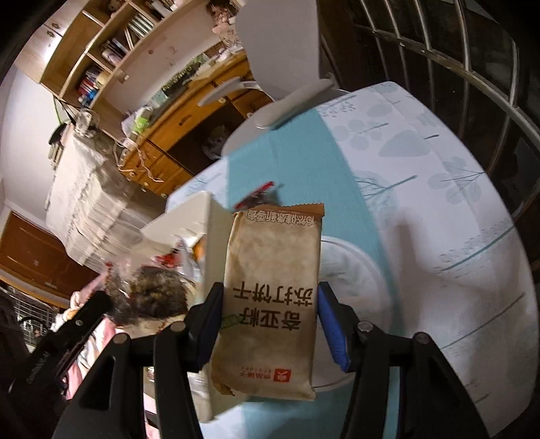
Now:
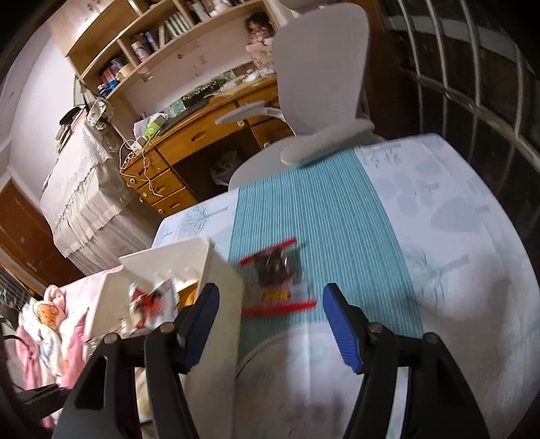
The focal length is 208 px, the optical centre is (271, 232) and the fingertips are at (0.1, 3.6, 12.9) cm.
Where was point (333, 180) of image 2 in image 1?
[300, 134]
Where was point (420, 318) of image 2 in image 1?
[373, 226]
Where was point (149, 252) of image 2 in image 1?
[163, 218]
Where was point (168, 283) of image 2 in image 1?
[181, 242]
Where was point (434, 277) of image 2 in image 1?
[384, 193]
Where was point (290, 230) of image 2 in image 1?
[270, 178]
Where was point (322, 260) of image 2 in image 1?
[295, 193]
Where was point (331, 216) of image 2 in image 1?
[299, 161]
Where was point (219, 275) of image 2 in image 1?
[221, 222]
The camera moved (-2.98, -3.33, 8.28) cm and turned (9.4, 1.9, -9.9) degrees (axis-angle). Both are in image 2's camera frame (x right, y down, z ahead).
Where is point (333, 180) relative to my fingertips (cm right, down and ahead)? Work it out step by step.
Same point in image 1: (300, 134)
Lens distortion: small
Without the rotation = (300, 134) rotated by (-9.4, -1.9, 9.9) degrees = (304, 179)
Shift in x = 304 - 333 = -29 px
Pixels from centre = 304 - 271 = 33 px
Depth = (focal length · move right - pixels from centre · move ahead) / shift = (208 · (-2.98) - 33 · 8.28) / (-29) = (-619.84 - 273.24) / (-29) = -893.08 / (-29) = 30.8 cm
Right of the camera ≈ 9.8 cm
Down from the camera ≈ -8.2 cm
Offset = (right, down, depth) - fingertips = (9.8, -8.2, 30.8) - (0.1, 3.6, 12.9) = (9.7, -11.8, 17.9) cm
Would closing now pinch that exact spot? no
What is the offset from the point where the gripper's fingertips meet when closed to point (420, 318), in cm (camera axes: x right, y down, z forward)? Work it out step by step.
Same point in image 1: (373, 226)
Lens distortion: too large to triangulate
Depth ≈ 15.1 cm
Right of the camera ≈ 14.7 cm
Down from the camera ≈ 8.4 cm
Offset = (right, down, depth) - fingertips = (14.7, 8.4, 15.1) - (0.1, 3.6, 12.9) = (14.6, 4.8, 2.2) cm
Would closing now pinch that exact spot? no
